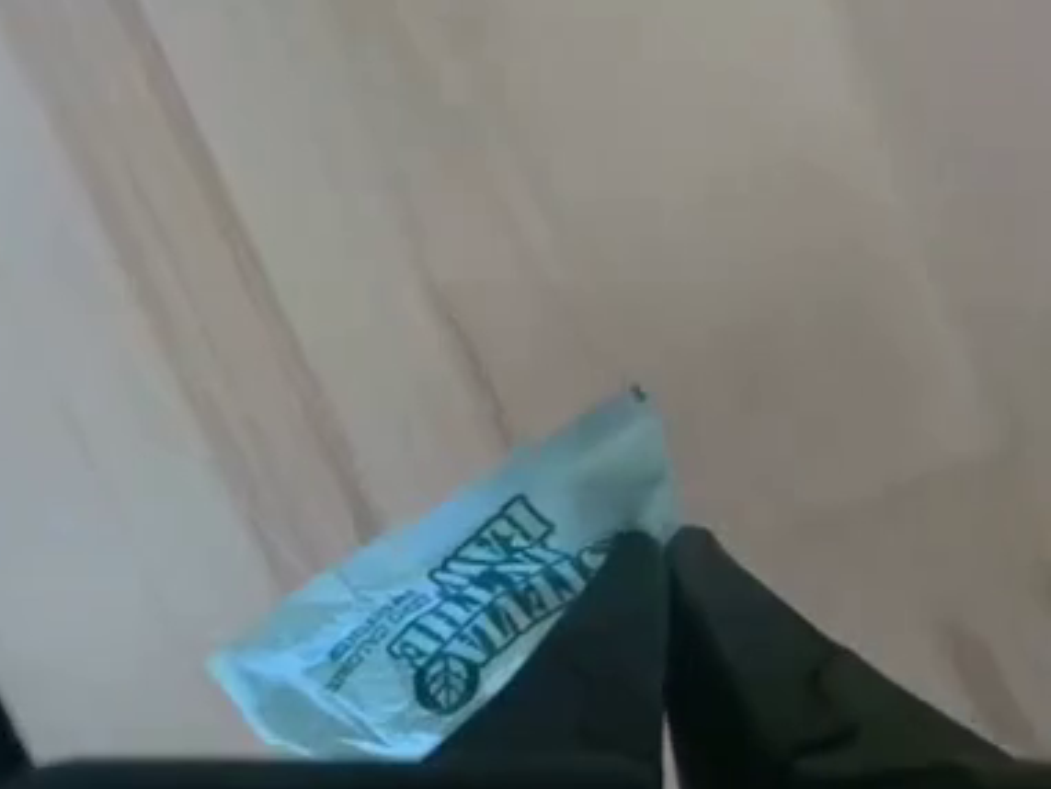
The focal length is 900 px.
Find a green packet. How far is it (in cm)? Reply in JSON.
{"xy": [393, 646], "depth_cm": 11.5}
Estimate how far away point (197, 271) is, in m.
0.15
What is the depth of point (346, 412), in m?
0.15
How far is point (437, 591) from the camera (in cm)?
11.4
